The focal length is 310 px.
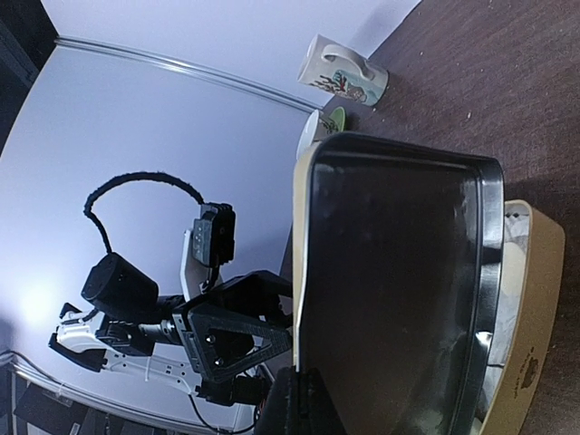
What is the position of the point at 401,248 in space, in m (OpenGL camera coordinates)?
(0.039, -0.012, -0.108)

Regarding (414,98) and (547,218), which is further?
(414,98)

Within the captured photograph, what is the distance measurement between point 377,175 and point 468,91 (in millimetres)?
256

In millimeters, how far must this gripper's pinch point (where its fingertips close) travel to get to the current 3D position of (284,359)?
519

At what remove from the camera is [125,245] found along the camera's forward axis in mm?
730

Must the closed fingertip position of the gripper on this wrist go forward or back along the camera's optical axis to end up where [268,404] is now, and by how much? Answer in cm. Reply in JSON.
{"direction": "back", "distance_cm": 2.4}

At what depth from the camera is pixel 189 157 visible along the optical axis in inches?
31.88

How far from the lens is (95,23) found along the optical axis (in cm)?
66.7

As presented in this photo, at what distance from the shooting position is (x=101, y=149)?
2.422ft

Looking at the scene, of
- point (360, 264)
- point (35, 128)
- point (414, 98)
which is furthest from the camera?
point (35, 128)

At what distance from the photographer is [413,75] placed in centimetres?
39.1

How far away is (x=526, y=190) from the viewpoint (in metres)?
0.184

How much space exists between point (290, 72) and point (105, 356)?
801 millimetres

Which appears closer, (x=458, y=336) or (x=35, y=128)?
(x=458, y=336)

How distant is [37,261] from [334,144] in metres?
0.931

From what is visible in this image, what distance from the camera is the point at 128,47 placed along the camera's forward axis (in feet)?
2.555

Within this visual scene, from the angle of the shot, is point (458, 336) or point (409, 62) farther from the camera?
point (409, 62)

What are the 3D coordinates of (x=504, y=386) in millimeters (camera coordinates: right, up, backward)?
(107, -88, -115)

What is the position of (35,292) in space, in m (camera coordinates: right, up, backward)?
(-0.729, -0.216, -0.632)

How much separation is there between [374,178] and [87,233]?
0.844 metres

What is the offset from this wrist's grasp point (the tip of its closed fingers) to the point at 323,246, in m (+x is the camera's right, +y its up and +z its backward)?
(0.007, 0.045, -0.002)

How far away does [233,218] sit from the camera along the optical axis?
276mm

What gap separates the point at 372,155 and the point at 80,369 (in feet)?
3.095

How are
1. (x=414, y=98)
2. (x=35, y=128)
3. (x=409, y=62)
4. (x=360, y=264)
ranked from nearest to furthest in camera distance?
(x=360, y=264) < (x=414, y=98) < (x=409, y=62) < (x=35, y=128)

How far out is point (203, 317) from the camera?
8.47 inches

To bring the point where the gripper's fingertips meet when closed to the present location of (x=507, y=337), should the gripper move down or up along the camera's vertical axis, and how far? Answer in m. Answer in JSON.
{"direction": "down", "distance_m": 0.025}

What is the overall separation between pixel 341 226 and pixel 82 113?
3.135 ft
